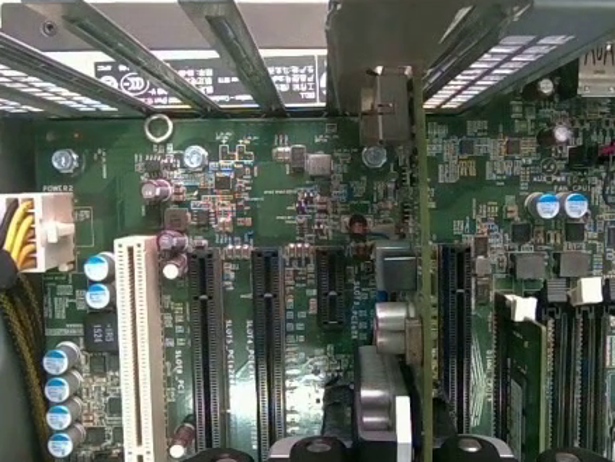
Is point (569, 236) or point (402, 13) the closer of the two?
point (402, 13)

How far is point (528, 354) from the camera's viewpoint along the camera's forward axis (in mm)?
163

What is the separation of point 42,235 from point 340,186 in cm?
9.0

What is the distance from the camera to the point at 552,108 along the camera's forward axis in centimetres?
17.8

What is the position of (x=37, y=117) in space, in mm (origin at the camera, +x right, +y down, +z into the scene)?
(-83, -35, 177)

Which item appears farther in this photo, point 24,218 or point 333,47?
point 24,218

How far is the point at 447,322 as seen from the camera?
176mm

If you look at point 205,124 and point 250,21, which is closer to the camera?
point 250,21

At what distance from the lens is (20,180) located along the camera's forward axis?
186 mm

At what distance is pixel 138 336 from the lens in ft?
0.58

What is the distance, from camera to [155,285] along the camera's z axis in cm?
18.0

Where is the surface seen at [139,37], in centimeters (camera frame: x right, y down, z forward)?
(-2.8, -3.3, 9.6)

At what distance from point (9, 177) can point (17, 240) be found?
0.04 m

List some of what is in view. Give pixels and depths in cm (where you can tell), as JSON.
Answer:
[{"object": "green motherboard", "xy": [296, 209], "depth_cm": 18.3}, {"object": "gpu", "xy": [419, 308]}]

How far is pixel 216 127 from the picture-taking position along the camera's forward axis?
0.18 metres

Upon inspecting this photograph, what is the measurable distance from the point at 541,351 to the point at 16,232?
15.1cm

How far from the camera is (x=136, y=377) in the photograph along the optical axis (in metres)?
0.18

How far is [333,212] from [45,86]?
0.295 ft
